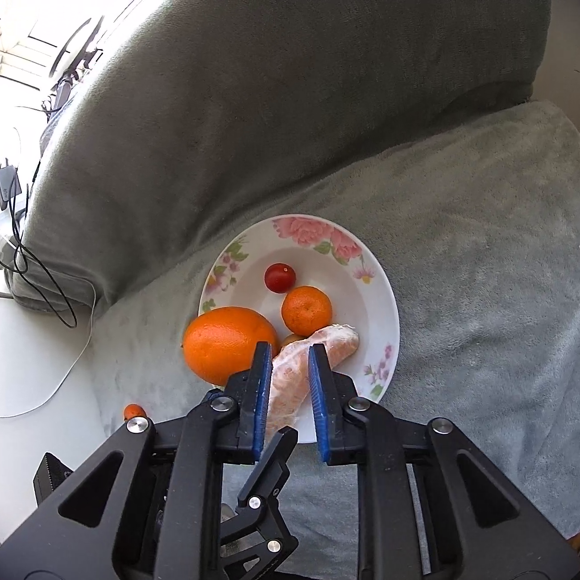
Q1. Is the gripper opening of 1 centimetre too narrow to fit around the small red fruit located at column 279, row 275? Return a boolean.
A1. true

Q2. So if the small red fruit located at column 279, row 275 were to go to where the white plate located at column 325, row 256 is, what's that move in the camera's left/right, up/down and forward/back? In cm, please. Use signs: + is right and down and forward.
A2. [3.5, -1.3, -1.3]

